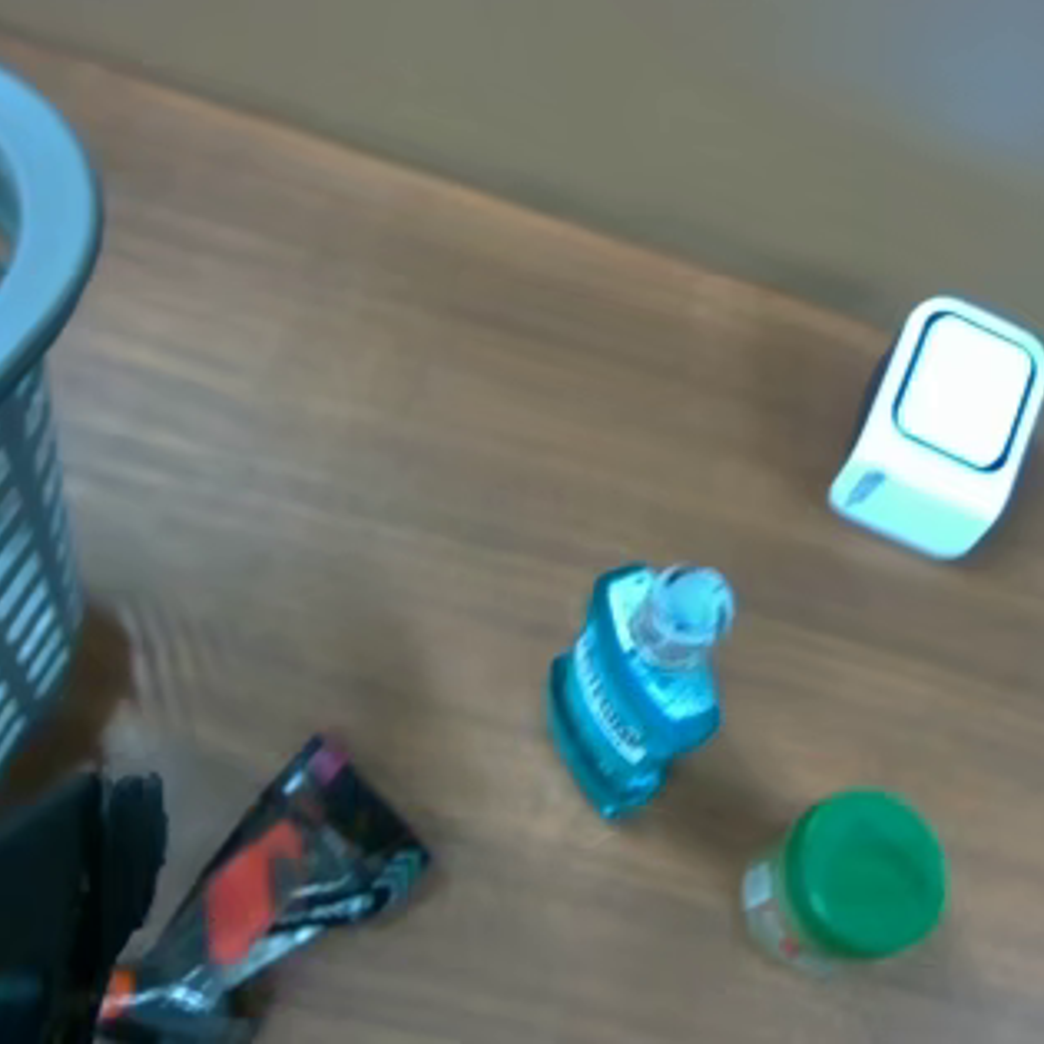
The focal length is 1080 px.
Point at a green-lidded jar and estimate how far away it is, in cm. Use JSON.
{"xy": [846, 889], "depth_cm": 43.7}
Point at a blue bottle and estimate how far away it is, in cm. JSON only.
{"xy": [631, 684], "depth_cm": 41.6}
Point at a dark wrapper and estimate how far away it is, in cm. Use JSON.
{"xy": [323, 860], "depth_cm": 45.5}
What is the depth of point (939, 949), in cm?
51.9
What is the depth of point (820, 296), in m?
0.73
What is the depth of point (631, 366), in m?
0.66
